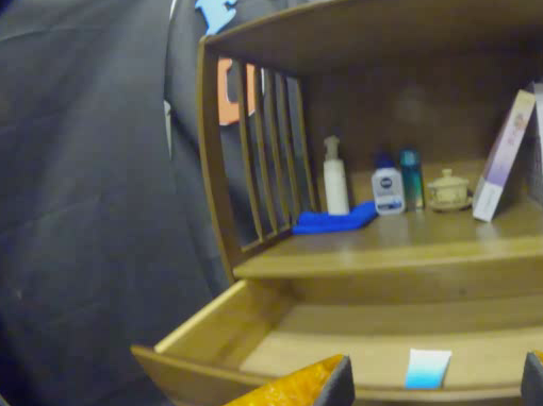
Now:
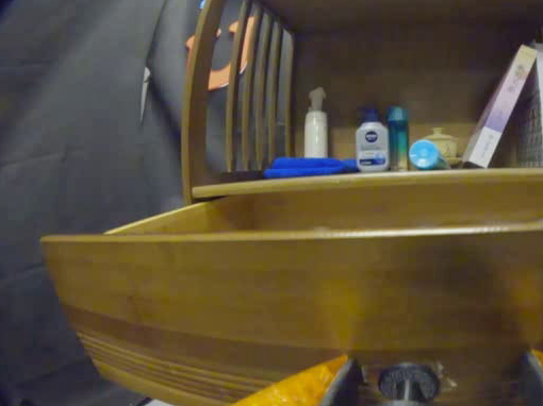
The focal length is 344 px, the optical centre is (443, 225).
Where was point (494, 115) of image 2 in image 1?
[495, 168]
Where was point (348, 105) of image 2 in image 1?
[362, 148]
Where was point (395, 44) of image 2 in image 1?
[400, 81]
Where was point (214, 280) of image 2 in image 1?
hidden
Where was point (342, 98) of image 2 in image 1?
[356, 137]
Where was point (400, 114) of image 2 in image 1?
[412, 157]
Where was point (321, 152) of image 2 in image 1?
[341, 202]
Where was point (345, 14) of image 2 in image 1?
[344, 58]
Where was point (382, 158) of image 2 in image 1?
[399, 203]
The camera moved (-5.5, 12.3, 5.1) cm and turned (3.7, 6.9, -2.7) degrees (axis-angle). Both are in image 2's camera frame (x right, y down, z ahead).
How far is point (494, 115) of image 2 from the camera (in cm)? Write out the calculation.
In image 1: (495, 168)
Lens distortion: too large to triangulate
Depth ≈ 48.8 cm
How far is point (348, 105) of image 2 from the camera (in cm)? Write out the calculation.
In image 1: (362, 148)
Lens distortion: too large to triangulate
Depth ≈ 63.1 cm
